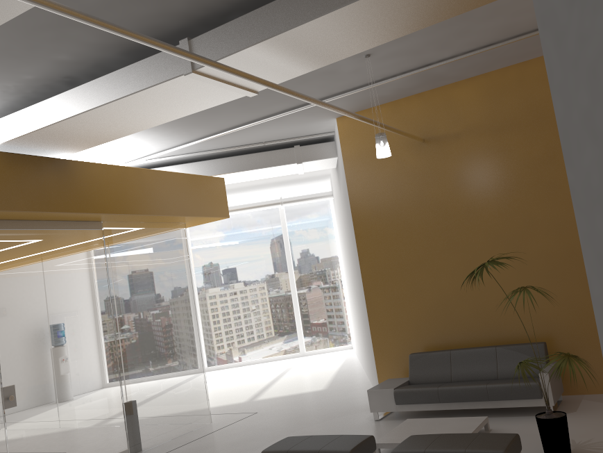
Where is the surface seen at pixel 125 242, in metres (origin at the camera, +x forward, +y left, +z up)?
(9.15, 2.59, -0.24)

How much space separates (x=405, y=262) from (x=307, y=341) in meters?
8.83

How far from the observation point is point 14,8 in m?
4.28

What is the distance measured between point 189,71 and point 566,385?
6.18 metres

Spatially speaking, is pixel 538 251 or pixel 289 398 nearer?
pixel 538 251

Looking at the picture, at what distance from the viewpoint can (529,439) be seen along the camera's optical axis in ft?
21.0

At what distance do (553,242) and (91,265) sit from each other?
6.28 meters

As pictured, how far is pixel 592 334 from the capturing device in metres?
7.84

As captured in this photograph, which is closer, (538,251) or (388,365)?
(538,251)

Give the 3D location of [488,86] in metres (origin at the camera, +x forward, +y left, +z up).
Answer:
(8.55, -2.62, 1.97)

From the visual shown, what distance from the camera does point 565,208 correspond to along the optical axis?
8011mm

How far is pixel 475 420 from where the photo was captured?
6910 mm

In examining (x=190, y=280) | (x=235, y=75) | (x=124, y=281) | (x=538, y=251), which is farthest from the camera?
(x=190, y=280)

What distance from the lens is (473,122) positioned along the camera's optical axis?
28.4ft

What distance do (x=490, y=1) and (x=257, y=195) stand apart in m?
11.6

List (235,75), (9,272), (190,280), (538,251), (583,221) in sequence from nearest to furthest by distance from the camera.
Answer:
(583,221), (235,75), (9,272), (538,251), (190,280)

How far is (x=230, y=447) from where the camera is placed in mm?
8158

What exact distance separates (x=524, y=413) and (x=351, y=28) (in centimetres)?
508

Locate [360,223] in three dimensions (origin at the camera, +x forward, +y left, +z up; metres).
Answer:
(9.57, -0.92, 0.05)

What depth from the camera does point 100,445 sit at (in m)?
8.18

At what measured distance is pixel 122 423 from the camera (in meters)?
8.55

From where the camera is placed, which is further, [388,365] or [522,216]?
[388,365]

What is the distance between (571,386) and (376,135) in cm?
422
